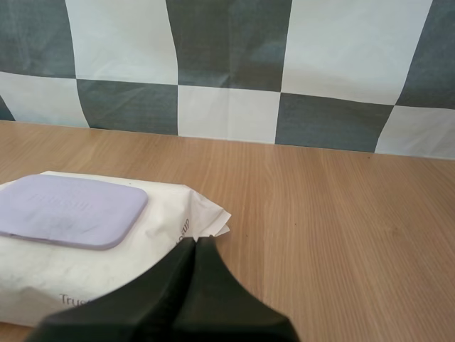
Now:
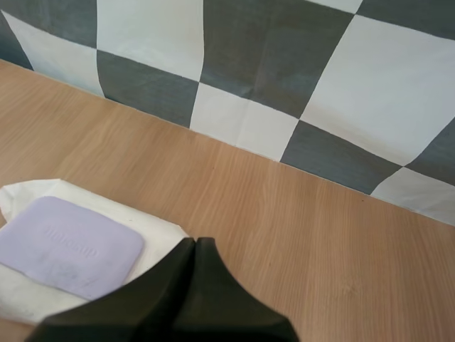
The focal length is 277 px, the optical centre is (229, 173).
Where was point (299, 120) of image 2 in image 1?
[281, 92]
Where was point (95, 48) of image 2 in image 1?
[75, 78]
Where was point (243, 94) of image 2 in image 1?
[221, 84]
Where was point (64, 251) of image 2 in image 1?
[55, 208]
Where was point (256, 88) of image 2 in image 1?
[232, 74]
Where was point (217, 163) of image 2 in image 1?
[213, 155]
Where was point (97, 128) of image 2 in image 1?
[85, 149]
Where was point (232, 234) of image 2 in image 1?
[245, 205]
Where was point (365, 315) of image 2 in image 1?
[422, 250]
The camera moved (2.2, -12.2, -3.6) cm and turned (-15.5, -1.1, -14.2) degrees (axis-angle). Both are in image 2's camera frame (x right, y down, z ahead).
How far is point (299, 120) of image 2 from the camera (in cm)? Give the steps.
Same point in image 1: (281, 92)
Lens distortion: small
With the camera's turn undone = (281, 92) rotated by (15.5, 1.1, 14.2) degrees = (324, 20)
Shift in y = 20 − 120 = -100 px
Pixels from centre = 20 − 173 = -153 px
Depth = (focal length × move down − pixels from centre × move ahead) / shift = (277 × (-12.2) − (-153) × (-3.6)) / (-100) = (-3379.4 − 550.8) / (-100) = -3930.2 / (-100) = 39.3 cm
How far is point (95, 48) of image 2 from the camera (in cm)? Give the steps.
Same point in image 1: (75, 78)
Lens distortion: small
With the camera's turn undone = (75, 78) rotated by (15.5, 1.1, 14.2) degrees = (99, -57)
Shift in y = -57 − 48 = -105 px
Pixels from centre = -57 − 173 = -230 px
Depth = (focal length × move down − pixels from centre × move ahead) / shift = (277 × (-12.2) − (-230) × (-3.6)) / (-105) = (-3379.4 − 828) / (-105) = -4207.4 / (-105) = 40.1 cm
